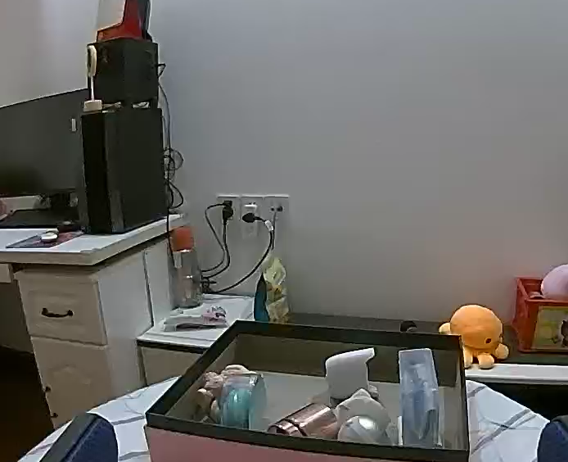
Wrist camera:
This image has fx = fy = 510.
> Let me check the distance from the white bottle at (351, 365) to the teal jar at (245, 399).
around 0.13m
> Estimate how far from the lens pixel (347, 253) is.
around 1.58m
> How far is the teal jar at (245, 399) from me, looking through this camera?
around 0.45m
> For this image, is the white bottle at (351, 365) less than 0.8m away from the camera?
yes
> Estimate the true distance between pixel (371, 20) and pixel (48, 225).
around 1.22m
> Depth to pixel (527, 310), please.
around 1.26m
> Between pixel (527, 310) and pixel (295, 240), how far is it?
around 0.75m
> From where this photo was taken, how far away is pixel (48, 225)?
around 1.57m
